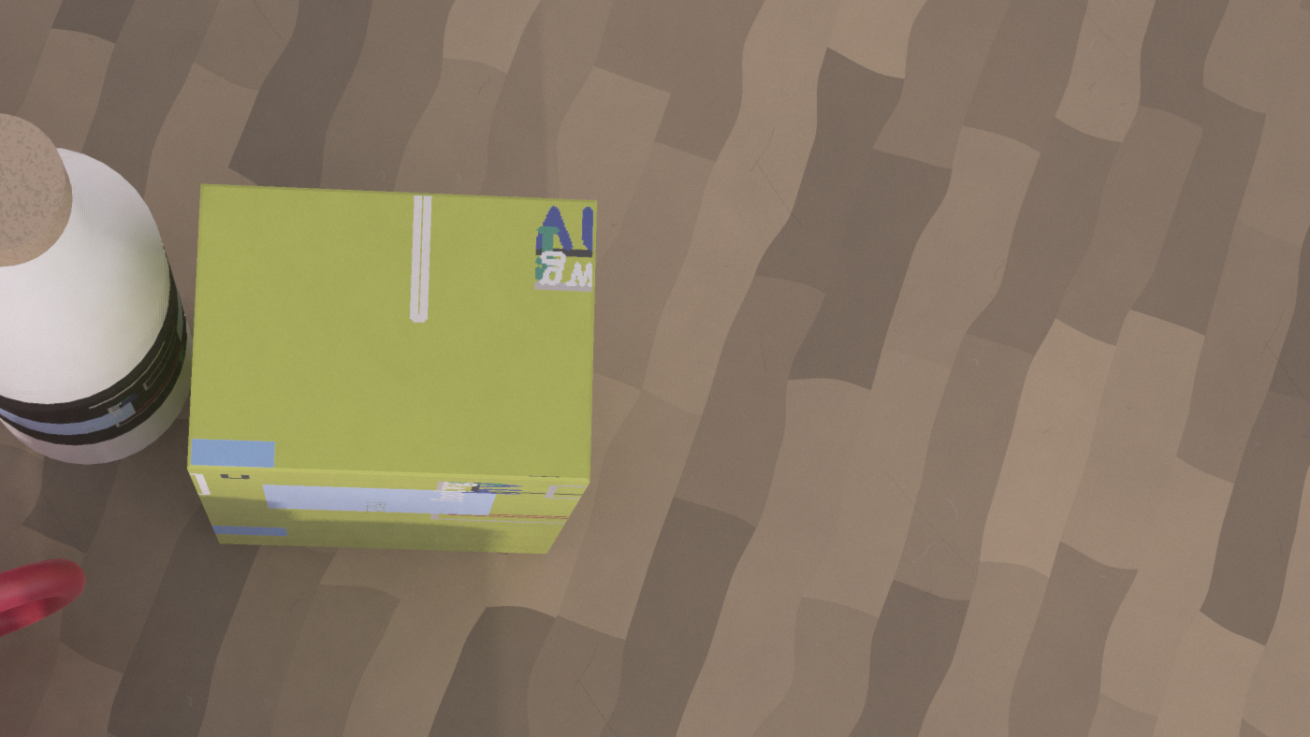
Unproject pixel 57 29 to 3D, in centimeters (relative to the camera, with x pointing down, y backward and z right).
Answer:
(-9.9, -88.2, -17.4)

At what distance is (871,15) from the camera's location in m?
0.91

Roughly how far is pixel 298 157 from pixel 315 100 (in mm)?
18

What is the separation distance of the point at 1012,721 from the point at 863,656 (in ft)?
0.16

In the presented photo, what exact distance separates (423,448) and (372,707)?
17.5 cm

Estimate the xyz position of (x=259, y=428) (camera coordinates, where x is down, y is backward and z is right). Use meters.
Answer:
(0.014, -0.701, -0.092)

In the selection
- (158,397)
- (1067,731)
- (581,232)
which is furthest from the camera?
(1067,731)

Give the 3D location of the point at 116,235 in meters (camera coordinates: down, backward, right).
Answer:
(-0.031, -0.709, -0.126)

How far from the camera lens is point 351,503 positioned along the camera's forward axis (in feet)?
2.49

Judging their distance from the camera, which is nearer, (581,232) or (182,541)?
(581,232)

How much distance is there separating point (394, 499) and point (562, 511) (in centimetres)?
4.4

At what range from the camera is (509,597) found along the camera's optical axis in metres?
0.87

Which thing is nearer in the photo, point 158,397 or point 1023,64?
point 158,397

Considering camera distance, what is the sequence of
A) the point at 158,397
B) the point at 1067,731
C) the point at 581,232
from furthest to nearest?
the point at 1067,731 > the point at 158,397 > the point at 581,232

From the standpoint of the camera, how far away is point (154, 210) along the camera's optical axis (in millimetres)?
876

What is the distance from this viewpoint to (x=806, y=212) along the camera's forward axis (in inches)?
35.22

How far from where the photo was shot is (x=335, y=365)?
70.5 centimetres

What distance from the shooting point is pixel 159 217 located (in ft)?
2.87

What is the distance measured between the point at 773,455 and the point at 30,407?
0.752 feet

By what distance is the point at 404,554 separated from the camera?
2.844ft

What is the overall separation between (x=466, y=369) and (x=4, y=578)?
0.15 metres

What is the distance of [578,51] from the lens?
0.90m
